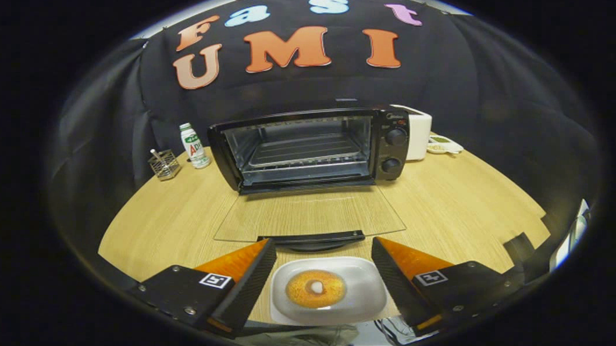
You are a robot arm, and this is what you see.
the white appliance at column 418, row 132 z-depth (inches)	14.4
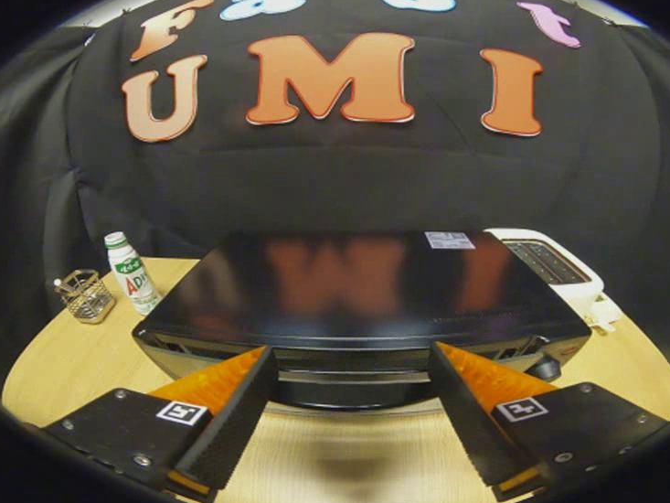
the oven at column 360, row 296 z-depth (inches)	7.8
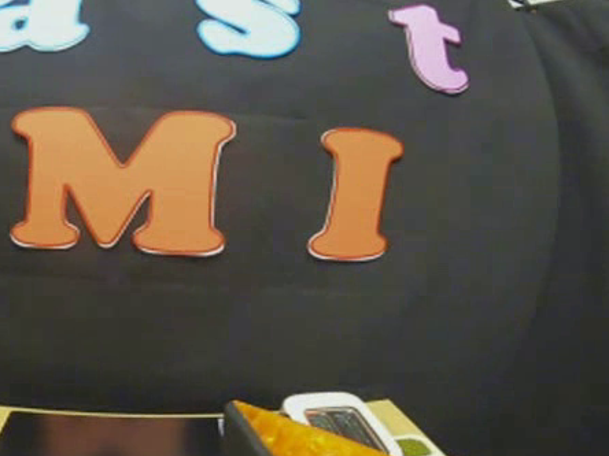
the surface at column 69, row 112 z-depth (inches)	24.0
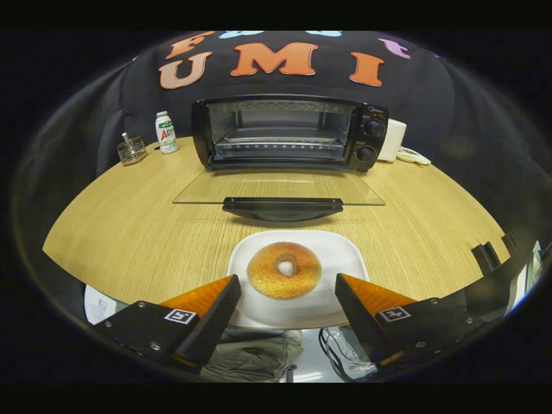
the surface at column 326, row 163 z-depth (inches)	12.7
